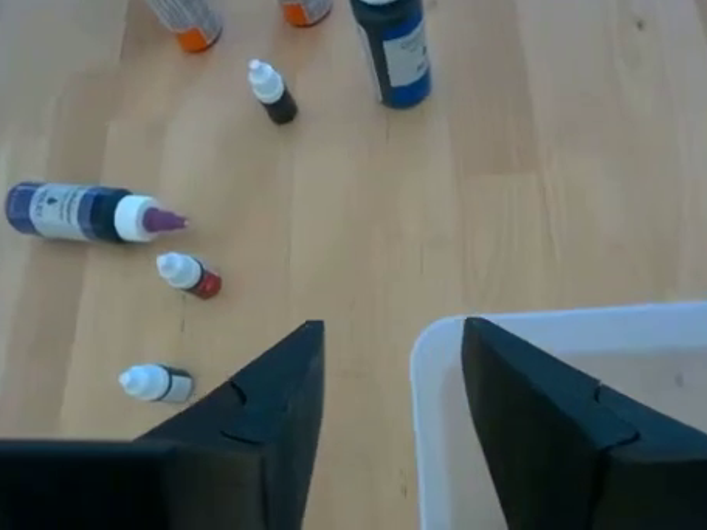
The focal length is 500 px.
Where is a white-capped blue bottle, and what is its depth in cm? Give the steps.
Position in the image: (397, 39)
Endpoints: (362, 42), (424, 35)
Span in the image = √((424 − 362)² + (42 − 35)²) = 62 px
Actual span ≈ 3.1 cm
Depth = focal length × actual span ÷ span in the image = 500 × 3.1 ÷ 62 = 25.0 cm
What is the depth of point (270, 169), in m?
0.315
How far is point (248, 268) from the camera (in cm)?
29.6
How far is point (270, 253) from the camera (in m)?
0.296
